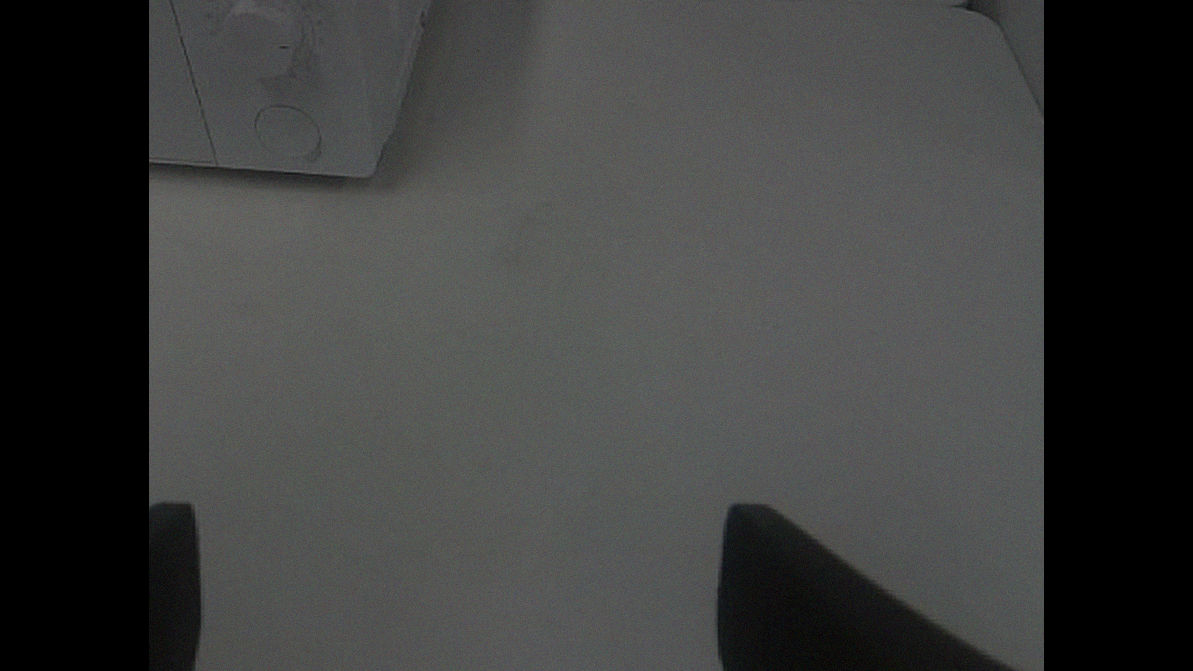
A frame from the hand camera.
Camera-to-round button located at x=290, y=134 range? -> Looks like 511 mm.
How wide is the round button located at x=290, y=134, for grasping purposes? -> Somewhere near 37 mm.
